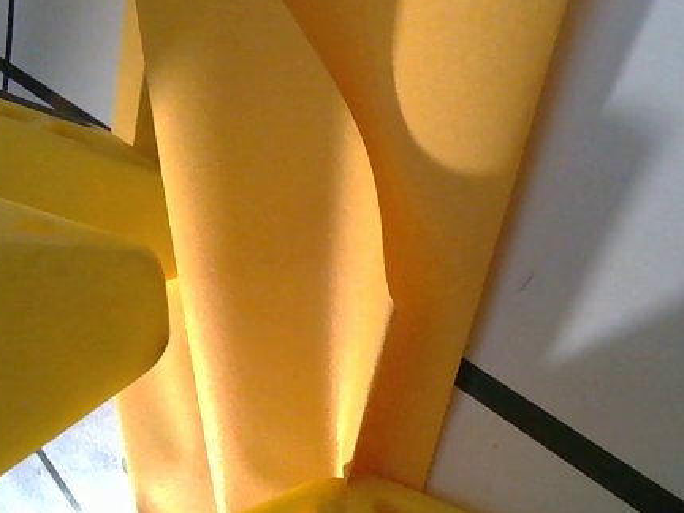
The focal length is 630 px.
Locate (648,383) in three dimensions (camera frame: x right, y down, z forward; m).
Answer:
(0.032, 0.013, 0.065)

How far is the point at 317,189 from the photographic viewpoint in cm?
8.5

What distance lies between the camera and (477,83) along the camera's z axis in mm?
73

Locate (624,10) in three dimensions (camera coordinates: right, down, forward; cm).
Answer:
(2.9, -2.5, 6.5)

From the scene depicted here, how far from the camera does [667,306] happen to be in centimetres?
6.4

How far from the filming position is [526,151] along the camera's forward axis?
7.3 centimetres

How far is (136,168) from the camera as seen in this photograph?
0.366 feet

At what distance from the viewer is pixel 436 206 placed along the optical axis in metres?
0.078

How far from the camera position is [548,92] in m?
0.071

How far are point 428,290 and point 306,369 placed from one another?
2.3cm

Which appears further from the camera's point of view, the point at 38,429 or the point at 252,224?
the point at 252,224

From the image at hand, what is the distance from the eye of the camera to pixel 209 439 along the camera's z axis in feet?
0.333

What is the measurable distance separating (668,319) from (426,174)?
3.2 cm

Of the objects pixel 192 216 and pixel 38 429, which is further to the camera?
pixel 192 216

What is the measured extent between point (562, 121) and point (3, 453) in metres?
0.071

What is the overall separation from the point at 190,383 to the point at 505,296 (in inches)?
2.68

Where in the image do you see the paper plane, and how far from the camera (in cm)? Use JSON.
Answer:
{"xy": [284, 211], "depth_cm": 8.7}

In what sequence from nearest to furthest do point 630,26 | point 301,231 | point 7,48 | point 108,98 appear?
point 630,26 < point 301,231 < point 108,98 < point 7,48
